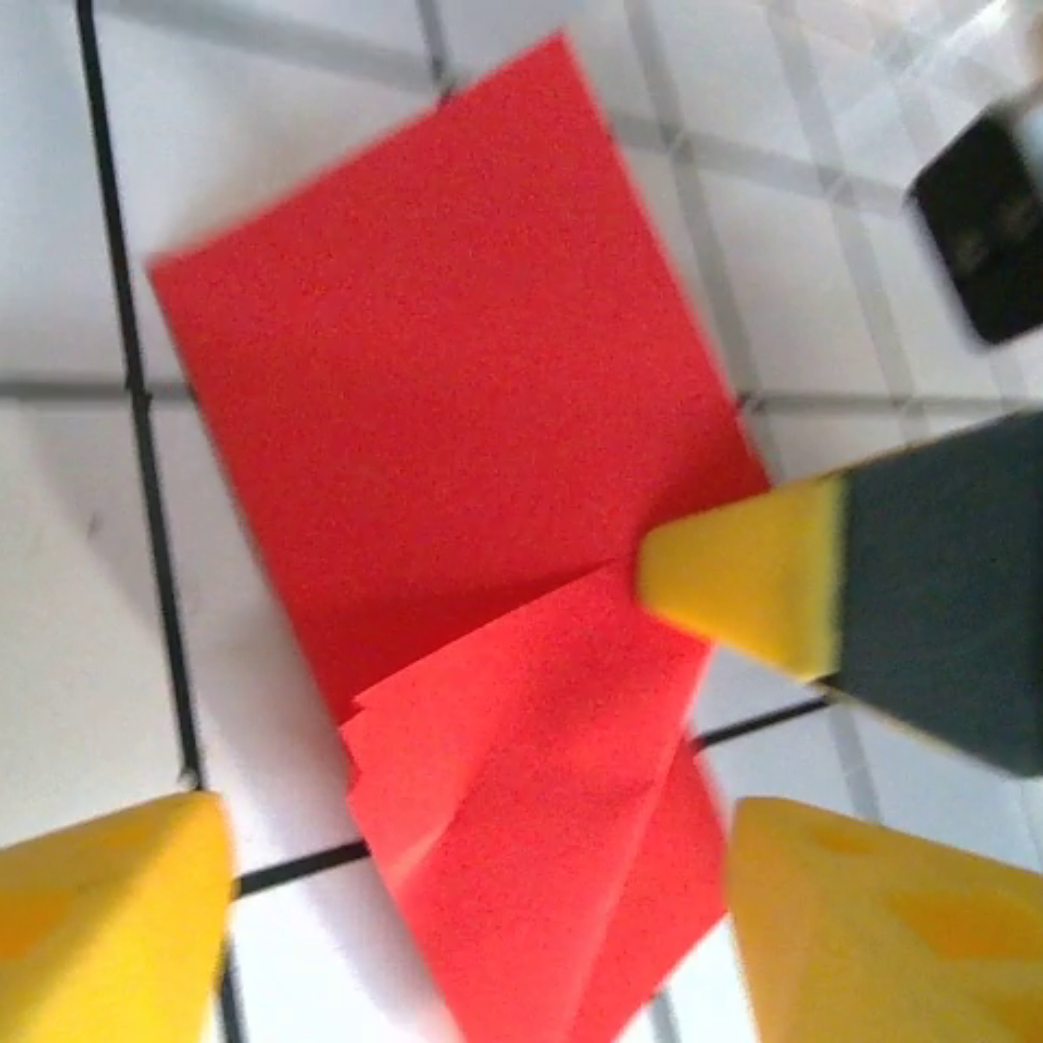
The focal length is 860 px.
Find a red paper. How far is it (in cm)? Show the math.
Position in the image: (459, 390)
Edges: (349, 162), (688, 944)
Size in pixels = sqrt((688 - 349)^2 + (944 - 162)^2) = 852 px
True size: about 17.8 cm
Depth = focal length * true size / size in pixels = 860 * 17.8 / 852 = 18.0 cm
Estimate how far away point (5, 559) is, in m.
0.155
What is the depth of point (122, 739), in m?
0.158
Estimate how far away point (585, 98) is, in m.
0.174
